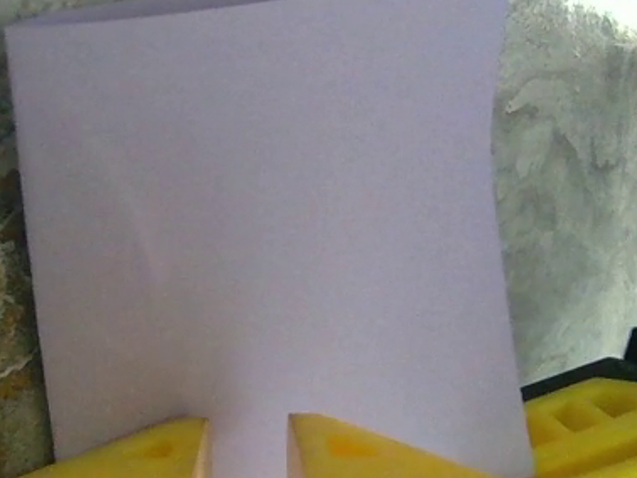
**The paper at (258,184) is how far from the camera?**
9.0 centimetres

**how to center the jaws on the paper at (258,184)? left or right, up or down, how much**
right 0.2 centimetres; up 3.5 centimetres

